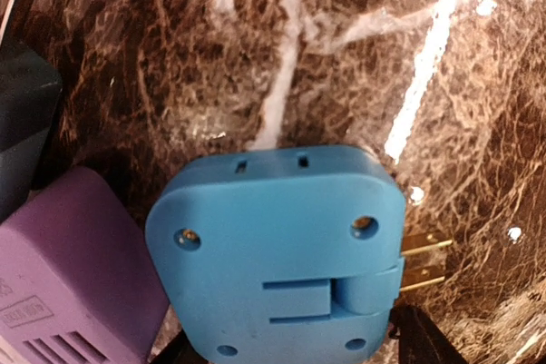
If the plug seen at (31,86) were shoved to the left across the picture, would it head toward the middle or the edge? Format: JSON Answer: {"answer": "the edge"}
Which of the purple power strip seen at (83,301) or the plug seen at (31,86) survives longer if the picture is cropped upward from its bottom? Format: JSON Answer: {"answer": "the plug"}
